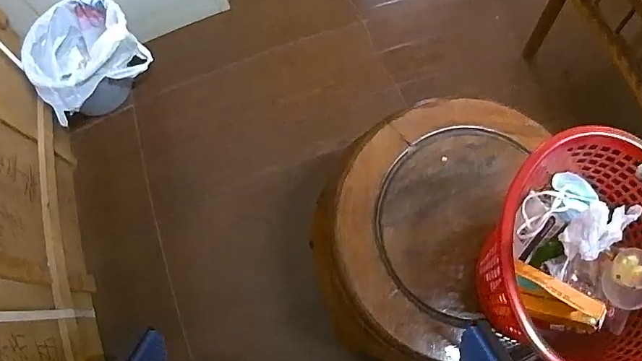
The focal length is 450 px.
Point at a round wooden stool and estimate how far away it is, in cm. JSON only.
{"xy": [403, 224], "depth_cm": 49.0}
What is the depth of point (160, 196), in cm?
95.6
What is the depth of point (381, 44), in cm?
102.0
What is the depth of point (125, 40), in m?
0.85
